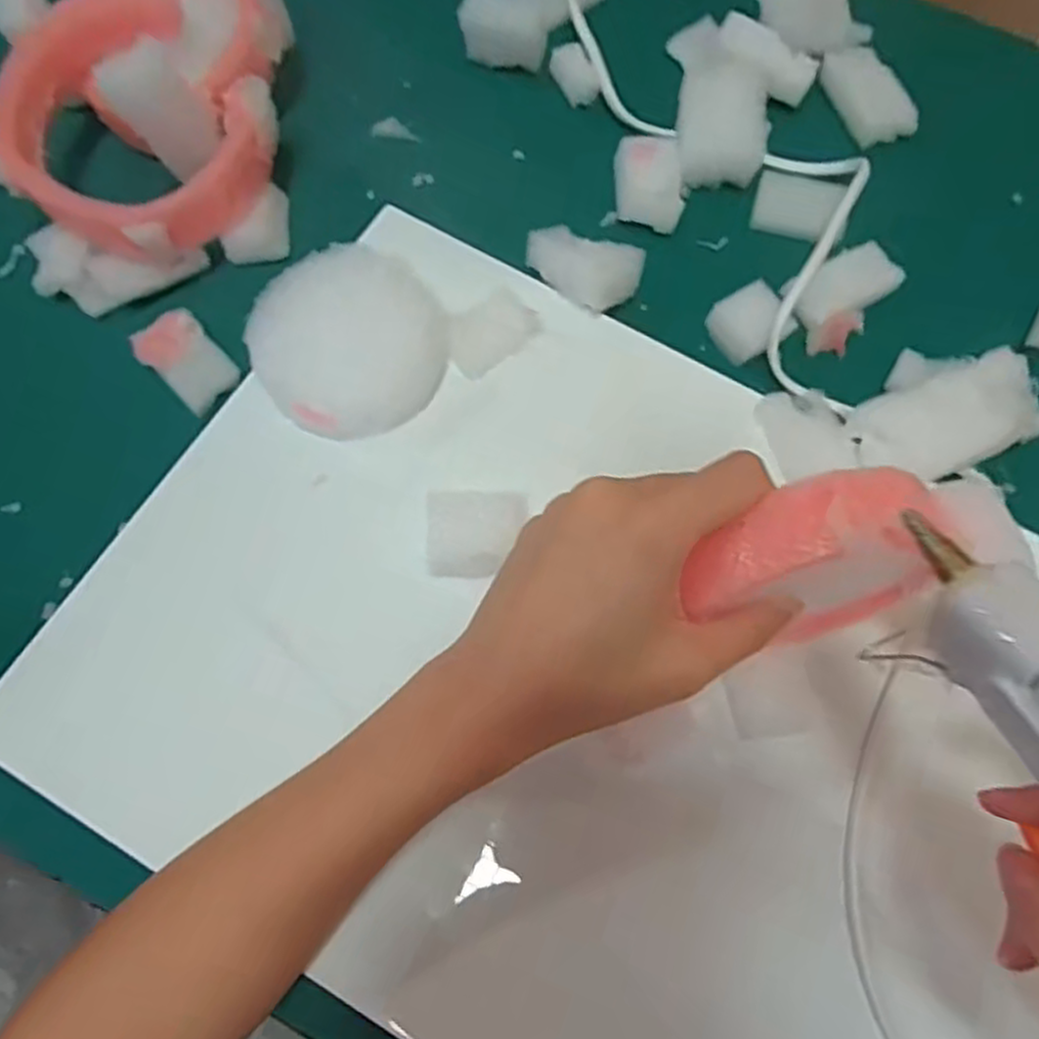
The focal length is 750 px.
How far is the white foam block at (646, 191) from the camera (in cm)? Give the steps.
Edge pixels: (656, 137), (657, 234)
Real size ≈ 4.8 cm
Size in pixels = √((657 − 656)² + (234 − 137)²) = 97 px
Depth = focal length × real size ÷ size in pixels = 750 × 4.8 ÷ 97 = 37.1 cm
